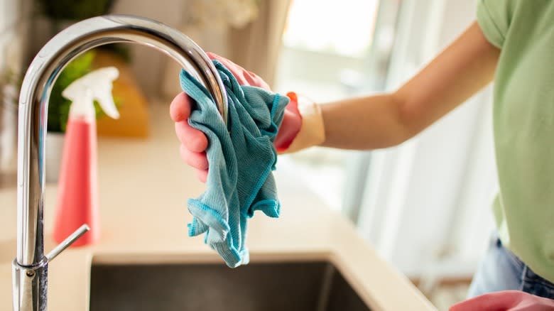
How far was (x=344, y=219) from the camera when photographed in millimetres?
1076

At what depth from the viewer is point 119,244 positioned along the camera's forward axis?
828mm

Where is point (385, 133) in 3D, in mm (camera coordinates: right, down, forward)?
(170, -34, 770)

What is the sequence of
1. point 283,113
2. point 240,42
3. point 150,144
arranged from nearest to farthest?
point 283,113 → point 150,144 → point 240,42

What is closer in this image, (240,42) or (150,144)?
(150,144)

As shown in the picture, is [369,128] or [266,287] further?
[266,287]

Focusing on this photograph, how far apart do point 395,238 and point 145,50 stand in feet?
4.37

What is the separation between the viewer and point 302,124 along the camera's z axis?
66 centimetres

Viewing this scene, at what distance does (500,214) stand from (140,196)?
690mm

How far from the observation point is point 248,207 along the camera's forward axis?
503 mm

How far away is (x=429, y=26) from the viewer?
1.92 metres

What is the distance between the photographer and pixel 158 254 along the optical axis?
32.5 inches

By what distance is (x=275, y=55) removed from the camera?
66.8 inches

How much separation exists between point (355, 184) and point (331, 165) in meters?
0.74

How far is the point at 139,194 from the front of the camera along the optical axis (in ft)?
3.41

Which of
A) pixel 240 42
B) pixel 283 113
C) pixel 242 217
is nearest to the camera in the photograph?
pixel 242 217

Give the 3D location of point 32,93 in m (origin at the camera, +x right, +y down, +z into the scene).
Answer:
(-0.20, -0.05, 0.41)

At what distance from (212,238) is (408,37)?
1.72 m

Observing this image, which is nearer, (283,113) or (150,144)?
(283,113)

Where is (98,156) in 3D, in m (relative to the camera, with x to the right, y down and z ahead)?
(-0.44, 0.00, 1.21)

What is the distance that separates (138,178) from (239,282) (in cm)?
38

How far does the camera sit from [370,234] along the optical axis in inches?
89.0

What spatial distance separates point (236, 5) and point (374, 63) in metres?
0.71
